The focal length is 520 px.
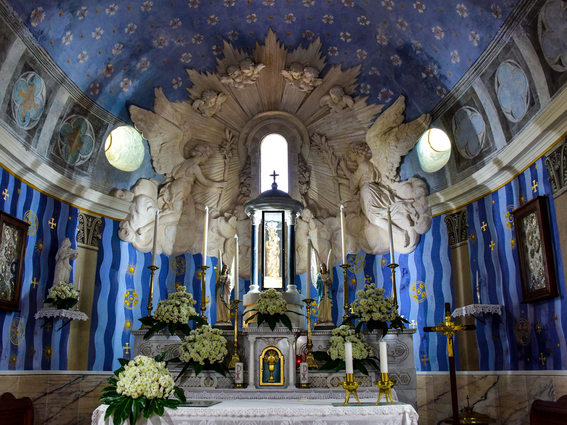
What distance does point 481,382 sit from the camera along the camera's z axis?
9.47 m

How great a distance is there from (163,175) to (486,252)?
7.14 metres

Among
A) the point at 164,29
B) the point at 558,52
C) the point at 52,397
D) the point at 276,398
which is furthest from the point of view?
the point at 164,29

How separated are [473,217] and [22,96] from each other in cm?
867

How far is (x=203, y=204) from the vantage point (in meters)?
12.3

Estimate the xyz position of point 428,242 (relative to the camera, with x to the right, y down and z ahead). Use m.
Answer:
(3.08, 0.63, 11.15)

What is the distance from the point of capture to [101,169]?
11233 millimetres

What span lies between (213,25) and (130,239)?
499 centimetres

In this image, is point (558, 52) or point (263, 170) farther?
point (263, 170)

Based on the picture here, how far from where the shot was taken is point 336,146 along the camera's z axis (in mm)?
12622

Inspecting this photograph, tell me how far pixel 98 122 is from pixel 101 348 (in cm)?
475

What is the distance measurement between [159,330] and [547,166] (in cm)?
636

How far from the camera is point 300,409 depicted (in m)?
4.99

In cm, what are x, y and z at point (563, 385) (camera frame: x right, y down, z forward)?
(395, 245, 747)

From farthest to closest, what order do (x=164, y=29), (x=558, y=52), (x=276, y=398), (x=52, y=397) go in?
(x=164, y=29), (x=52, y=397), (x=558, y=52), (x=276, y=398)

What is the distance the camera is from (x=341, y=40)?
38.0ft

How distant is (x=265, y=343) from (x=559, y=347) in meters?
4.37

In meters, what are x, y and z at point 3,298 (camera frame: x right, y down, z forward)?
(-4.55, 1.40, 8.36)

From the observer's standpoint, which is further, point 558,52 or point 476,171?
point 476,171

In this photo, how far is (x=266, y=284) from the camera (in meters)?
9.32

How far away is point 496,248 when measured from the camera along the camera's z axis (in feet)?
31.7

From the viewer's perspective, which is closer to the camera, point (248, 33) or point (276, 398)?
point (276, 398)

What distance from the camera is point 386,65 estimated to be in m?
11.6
